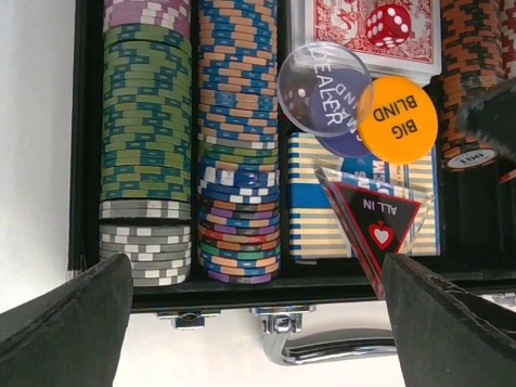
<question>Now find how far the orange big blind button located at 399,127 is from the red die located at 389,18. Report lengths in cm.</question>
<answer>About 5.7 cm apart.</answer>
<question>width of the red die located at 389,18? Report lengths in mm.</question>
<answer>Just about 23 mm.</answer>
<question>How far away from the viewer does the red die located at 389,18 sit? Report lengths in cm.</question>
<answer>It's about 24.5 cm away.</answer>
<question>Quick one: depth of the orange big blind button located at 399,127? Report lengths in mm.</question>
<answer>Looks like 250 mm.</answer>
